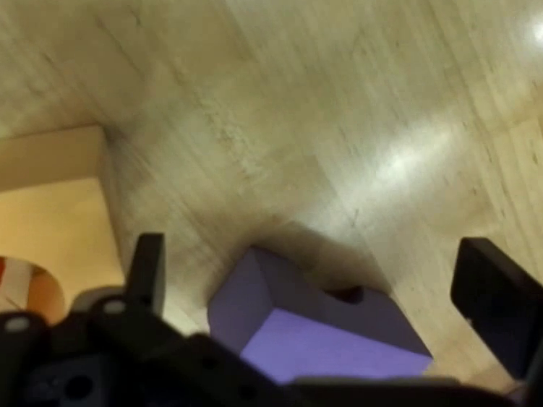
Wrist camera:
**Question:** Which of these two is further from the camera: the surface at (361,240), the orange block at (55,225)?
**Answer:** surface at (361,240)

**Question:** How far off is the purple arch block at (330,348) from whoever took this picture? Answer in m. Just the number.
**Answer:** 0.194

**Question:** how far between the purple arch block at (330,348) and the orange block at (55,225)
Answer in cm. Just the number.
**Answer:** 10.6

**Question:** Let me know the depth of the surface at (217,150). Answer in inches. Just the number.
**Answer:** 7.2

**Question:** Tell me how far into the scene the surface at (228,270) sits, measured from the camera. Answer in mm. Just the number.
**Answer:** 213

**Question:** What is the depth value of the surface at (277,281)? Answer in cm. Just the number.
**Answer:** 19.5

